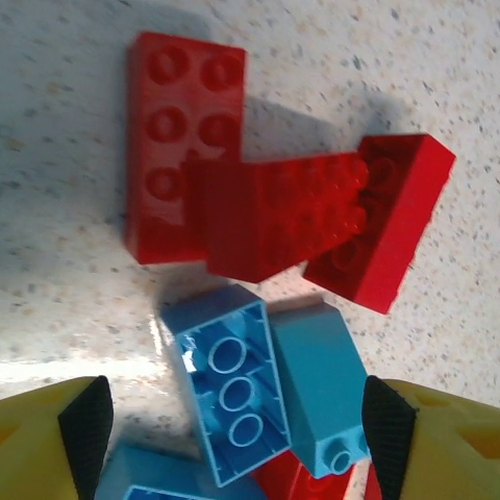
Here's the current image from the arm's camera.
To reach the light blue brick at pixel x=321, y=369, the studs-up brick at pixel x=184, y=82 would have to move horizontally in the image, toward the right.
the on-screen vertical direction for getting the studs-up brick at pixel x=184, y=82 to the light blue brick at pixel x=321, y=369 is down
